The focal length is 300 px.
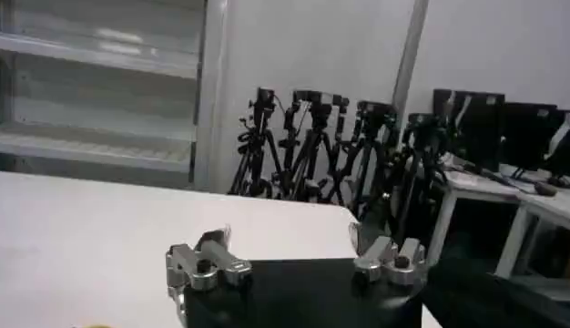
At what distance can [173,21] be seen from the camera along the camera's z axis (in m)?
1.471

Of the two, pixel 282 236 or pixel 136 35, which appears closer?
pixel 282 236

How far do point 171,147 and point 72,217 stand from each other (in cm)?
87.0

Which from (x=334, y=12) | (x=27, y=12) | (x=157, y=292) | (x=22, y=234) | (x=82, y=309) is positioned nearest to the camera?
(x=82, y=309)

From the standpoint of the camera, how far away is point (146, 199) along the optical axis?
26.25 inches

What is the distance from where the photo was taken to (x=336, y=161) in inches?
59.52

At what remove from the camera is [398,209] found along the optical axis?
4.780 ft

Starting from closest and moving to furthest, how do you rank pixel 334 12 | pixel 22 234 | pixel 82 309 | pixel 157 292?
pixel 82 309
pixel 157 292
pixel 22 234
pixel 334 12

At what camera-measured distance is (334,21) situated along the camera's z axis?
1.722 meters

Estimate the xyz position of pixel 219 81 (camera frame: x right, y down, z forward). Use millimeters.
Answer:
(-362, -456, 1684)

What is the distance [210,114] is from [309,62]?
0.867 meters

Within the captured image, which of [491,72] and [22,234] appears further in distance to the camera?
[491,72]

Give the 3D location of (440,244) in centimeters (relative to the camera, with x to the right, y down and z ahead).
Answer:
(76.2, 39.6, 146.3)

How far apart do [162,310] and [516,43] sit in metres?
2.422

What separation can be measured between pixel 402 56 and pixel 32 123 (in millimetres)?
2012

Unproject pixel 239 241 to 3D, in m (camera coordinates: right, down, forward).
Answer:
(-0.085, 0.144, 0.555)

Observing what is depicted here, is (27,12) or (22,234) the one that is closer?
(22,234)

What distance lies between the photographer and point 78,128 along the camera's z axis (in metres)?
1.463

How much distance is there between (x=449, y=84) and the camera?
74.74 inches

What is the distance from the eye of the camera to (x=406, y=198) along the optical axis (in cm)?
143.1

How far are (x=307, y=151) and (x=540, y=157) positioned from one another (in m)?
1.202

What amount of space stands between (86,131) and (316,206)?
124.2cm

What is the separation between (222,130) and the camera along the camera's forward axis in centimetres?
174.1
